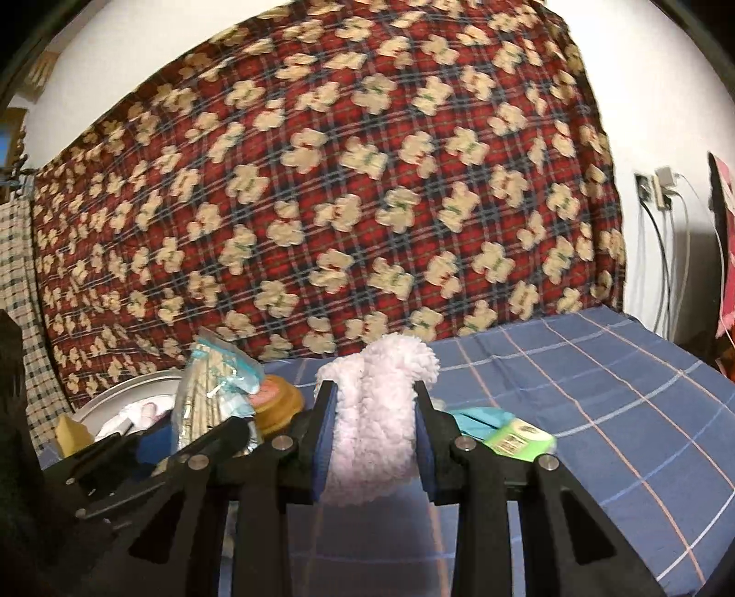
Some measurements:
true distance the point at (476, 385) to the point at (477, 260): 23 cm
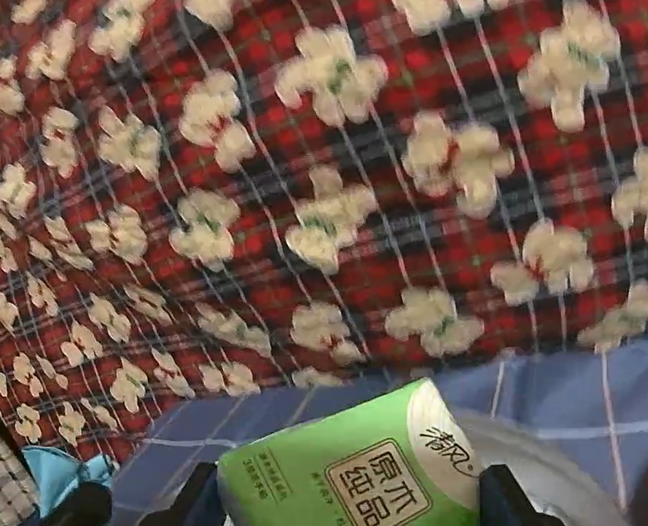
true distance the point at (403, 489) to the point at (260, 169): 27 cm
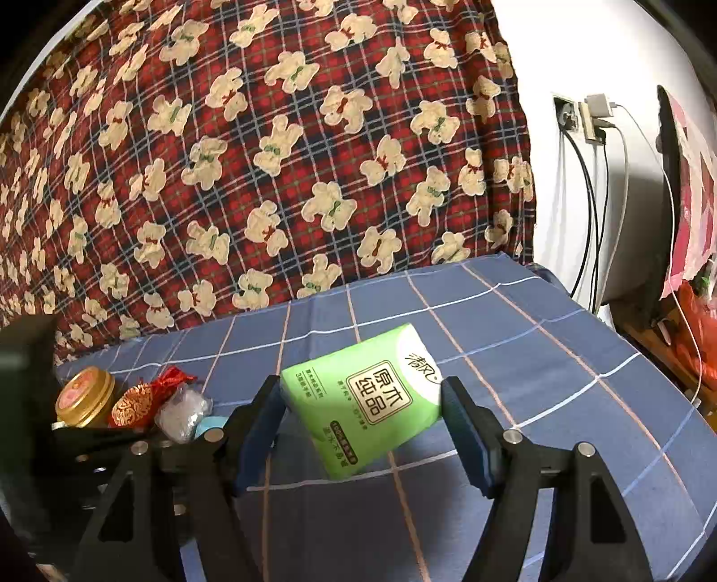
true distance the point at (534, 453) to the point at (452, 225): 39 cm
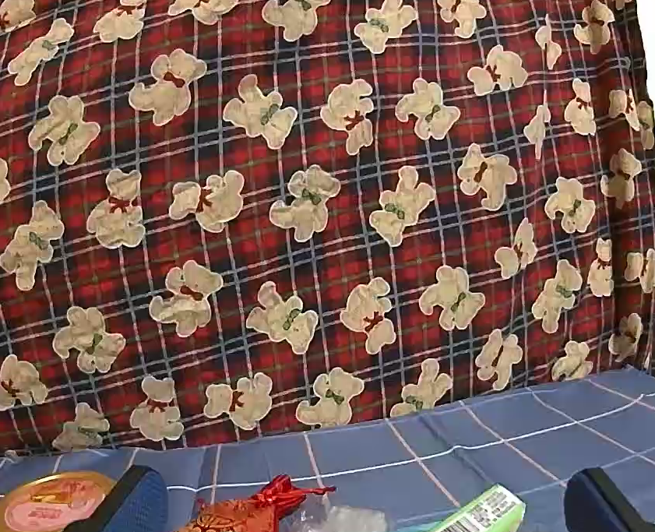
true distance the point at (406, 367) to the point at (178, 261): 27 cm
